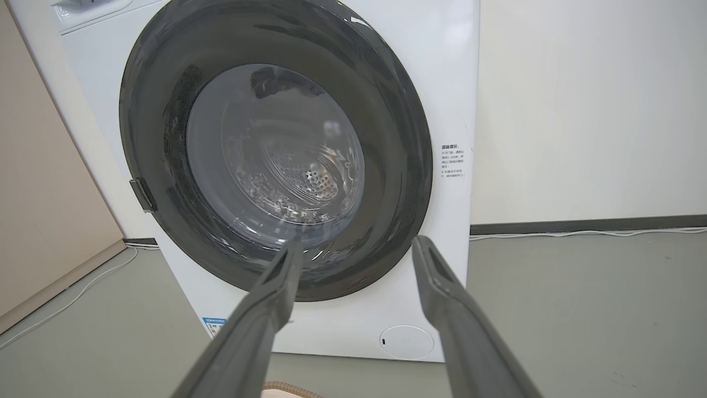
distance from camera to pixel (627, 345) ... 21.1 in
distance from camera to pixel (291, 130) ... 17.5 in
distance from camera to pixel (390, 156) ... 15.0 in
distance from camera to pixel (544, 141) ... 33.7 in
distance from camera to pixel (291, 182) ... 19.3 in
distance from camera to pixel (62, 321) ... 37.2 in
